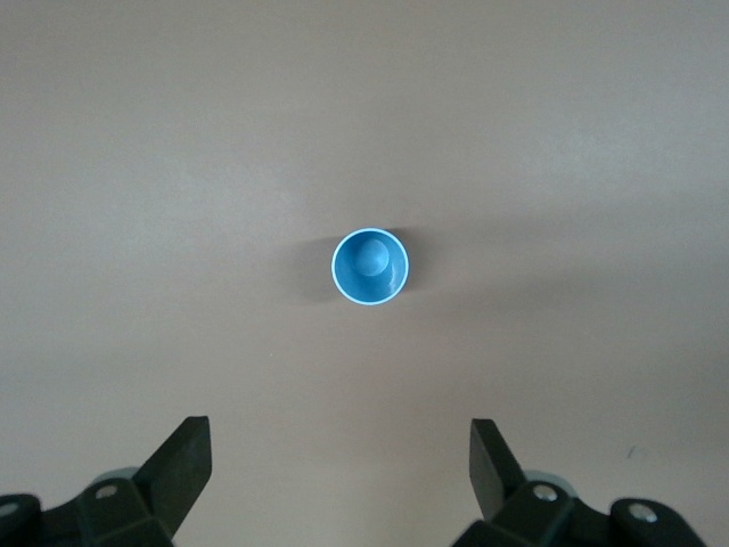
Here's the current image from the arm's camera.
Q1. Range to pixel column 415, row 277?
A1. 55.2 centimeters

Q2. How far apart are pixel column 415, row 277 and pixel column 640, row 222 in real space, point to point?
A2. 28.8 centimeters

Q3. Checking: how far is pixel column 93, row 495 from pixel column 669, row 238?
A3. 63.4 centimeters

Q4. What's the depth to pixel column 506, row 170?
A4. 53.3 centimeters

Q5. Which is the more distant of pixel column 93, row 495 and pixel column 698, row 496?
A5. pixel column 698, row 496

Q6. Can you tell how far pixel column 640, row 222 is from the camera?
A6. 54.4 centimeters

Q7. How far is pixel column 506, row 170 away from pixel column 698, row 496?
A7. 52.0 centimeters

